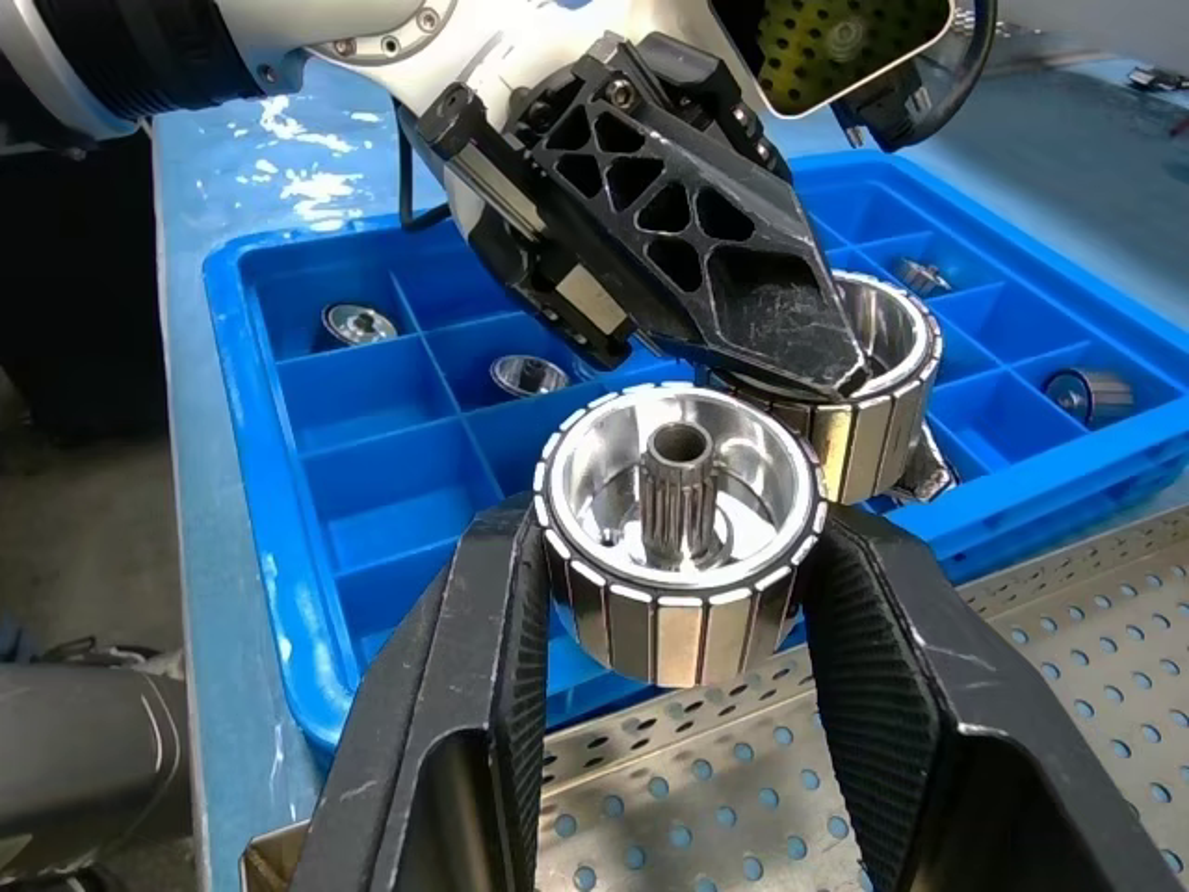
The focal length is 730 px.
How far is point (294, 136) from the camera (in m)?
0.49
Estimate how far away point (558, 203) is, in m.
0.13
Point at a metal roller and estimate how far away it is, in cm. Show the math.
Location: (682, 537)
Edge pixels: (616, 670), (718, 391)
Size in the image = sqrt((718 - 616)**2 + (670 - 391)**2) = 297 px
Actual size ~ 3.8 cm
Depth = focal length * actual size / size in the image = 730 * 3.8 / 297 = 9.3 cm
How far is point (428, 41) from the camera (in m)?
0.16
